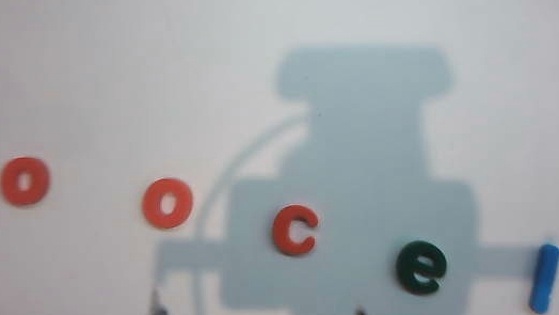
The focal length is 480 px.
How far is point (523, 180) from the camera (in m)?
0.238
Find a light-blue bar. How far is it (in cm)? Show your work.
Location: (544, 278)
Edge pixels: (536, 313), (551, 244)
Size in pixels = sqrt((551 - 536)^2 + (313 - 244)^2) = 71 px
Real size ≈ 3.3 cm
Distance = focal length * real size / size in pixels = 480 * 3.3 / 71 = 22.3 cm
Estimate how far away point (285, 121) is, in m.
0.248
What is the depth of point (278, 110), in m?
0.249
